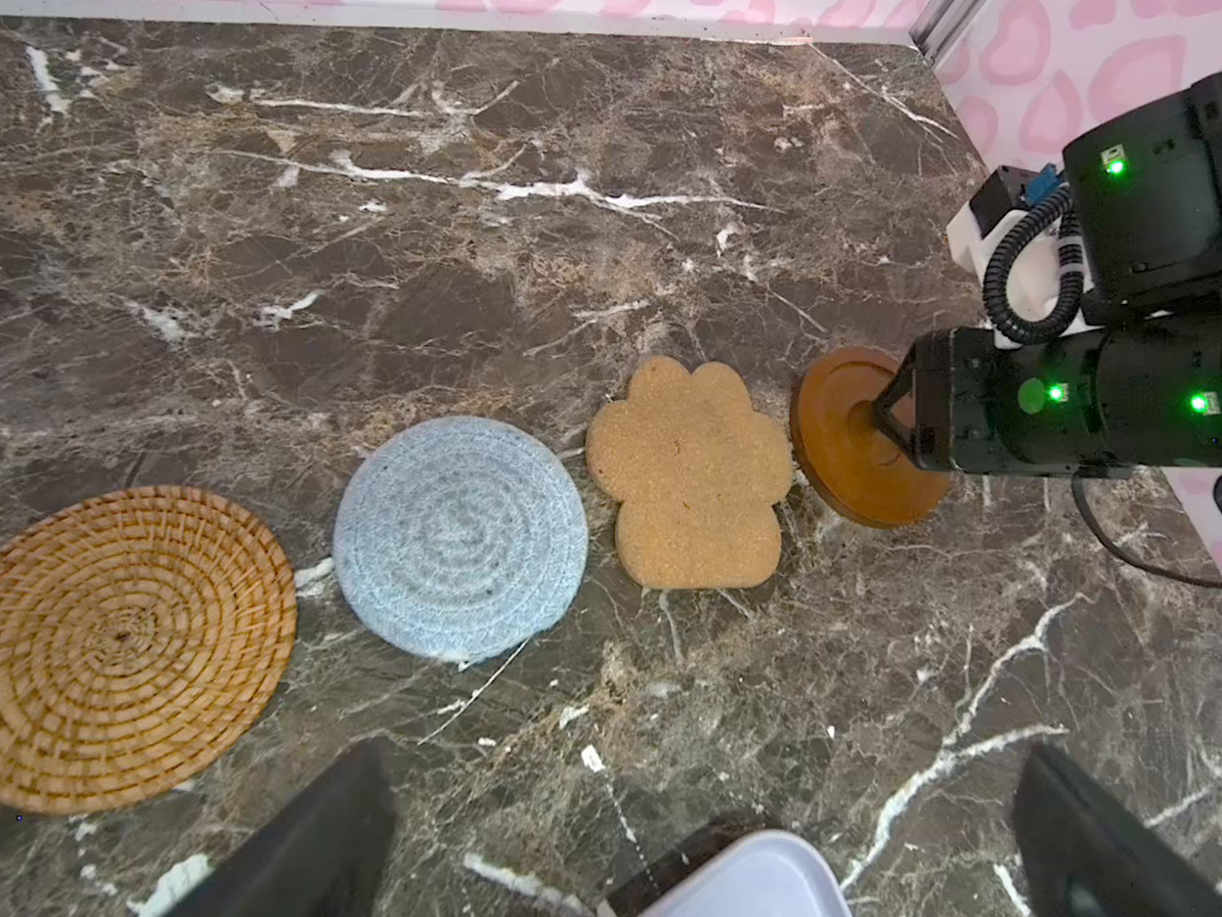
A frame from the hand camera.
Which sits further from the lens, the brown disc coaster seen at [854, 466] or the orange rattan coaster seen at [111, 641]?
The brown disc coaster.
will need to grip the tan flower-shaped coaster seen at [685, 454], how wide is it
11 centimeters.
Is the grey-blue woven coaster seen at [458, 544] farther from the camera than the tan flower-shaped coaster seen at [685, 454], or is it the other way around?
The tan flower-shaped coaster.
